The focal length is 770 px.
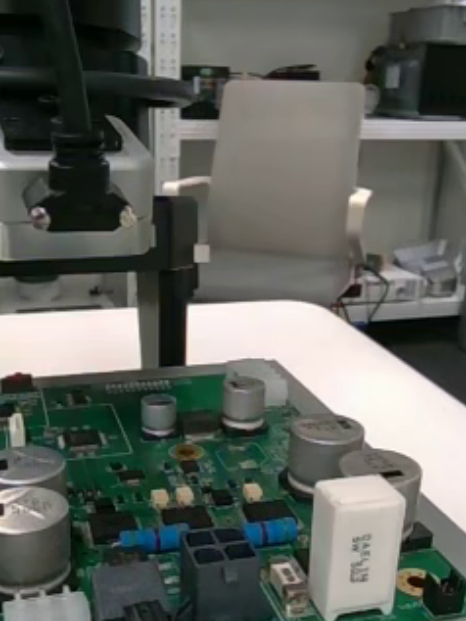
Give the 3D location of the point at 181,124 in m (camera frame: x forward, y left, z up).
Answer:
(2.566, 0.169, 0.586)

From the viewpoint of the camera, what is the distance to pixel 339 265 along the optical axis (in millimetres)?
2261

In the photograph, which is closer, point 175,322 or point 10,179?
point 10,179

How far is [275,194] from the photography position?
7.669 ft

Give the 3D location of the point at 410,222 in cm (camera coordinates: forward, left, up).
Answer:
(343.5, -76.0, 36.8)

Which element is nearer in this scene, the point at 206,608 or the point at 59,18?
the point at 206,608

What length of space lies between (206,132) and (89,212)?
2479 millimetres

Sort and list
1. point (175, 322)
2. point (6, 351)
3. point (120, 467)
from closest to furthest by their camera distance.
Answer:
point (120, 467) → point (175, 322) → point (6, 351)

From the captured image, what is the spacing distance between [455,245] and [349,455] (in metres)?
3.281

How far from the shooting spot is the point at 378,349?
0.788m

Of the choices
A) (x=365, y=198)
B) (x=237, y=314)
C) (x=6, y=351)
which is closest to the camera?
(x=6, y=351)

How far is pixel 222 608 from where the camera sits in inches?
5.07

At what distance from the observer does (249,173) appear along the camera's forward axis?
238.1cm

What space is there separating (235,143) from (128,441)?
2.274m

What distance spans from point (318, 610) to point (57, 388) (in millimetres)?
131

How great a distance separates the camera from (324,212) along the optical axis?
2.273 metres

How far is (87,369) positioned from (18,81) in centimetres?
51.6

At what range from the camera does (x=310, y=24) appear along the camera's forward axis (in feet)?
10.281

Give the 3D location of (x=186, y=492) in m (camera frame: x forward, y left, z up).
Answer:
(0.177, 0.011, -0.043)

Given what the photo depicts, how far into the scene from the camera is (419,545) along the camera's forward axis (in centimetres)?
15.8

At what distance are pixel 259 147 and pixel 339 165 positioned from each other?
10.14 inches

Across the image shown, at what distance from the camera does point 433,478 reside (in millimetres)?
513

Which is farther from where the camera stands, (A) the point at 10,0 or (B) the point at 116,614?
(A) the point at 10,0
